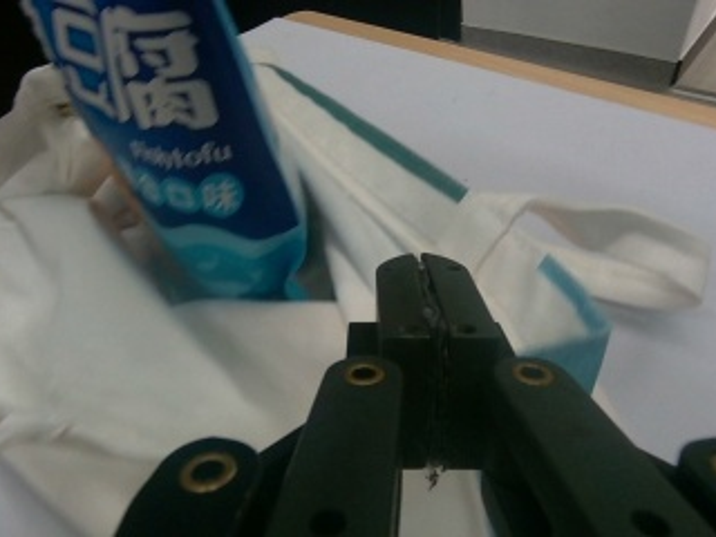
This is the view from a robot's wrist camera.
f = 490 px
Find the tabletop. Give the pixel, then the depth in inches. <685, 191>, 10.8 in
